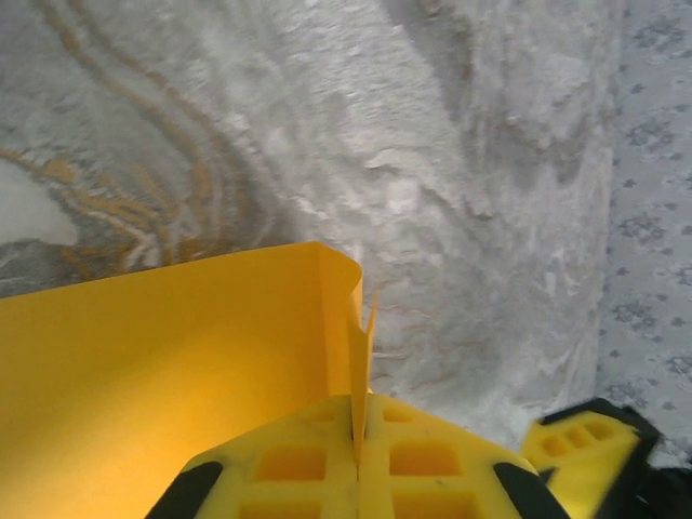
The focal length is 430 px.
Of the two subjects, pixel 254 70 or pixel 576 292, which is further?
pixel 576 292

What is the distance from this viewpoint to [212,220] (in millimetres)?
112

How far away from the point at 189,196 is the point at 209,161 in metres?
0.011

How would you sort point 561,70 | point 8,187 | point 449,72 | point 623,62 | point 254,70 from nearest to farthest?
point 8,187, point 254,70, point 449,72, point 561,70, point 623,62

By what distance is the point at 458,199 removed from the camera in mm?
216

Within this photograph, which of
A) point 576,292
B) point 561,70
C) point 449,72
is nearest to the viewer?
point 449,72

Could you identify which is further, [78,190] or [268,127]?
[268,127]

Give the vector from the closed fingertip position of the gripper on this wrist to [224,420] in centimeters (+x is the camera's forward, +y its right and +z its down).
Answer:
(2.7, -3.7, 1.0)

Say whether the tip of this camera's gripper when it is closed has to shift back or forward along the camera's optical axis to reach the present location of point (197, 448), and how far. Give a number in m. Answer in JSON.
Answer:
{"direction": "forward", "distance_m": 0.022}

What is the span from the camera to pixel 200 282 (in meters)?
0.110

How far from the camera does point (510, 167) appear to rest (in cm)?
26.5

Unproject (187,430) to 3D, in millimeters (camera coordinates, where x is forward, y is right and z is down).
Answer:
(112, -43, 45)

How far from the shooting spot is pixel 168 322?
0.105m

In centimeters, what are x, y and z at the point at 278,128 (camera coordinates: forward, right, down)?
(12.6, -2.2, -3.9)

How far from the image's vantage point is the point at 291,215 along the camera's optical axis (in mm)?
133

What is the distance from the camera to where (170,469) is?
10.9 cm

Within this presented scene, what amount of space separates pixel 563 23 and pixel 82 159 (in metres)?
0.354

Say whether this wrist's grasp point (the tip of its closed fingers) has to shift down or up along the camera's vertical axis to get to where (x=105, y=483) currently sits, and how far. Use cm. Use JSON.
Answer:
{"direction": "down", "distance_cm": 1.7}

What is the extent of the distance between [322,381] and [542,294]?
0.254 m

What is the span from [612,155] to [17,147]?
2.065 feet

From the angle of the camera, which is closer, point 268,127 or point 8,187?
point 8,187

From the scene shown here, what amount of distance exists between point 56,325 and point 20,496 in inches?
1.38

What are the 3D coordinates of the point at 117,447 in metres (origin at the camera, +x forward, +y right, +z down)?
(0.099, -0.055, 0.044)

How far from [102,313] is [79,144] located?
3.6 centimetres

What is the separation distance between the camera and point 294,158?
0.432ft

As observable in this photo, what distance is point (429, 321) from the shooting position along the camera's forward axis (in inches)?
8.09

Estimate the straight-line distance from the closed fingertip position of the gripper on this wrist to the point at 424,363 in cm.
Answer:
11.9
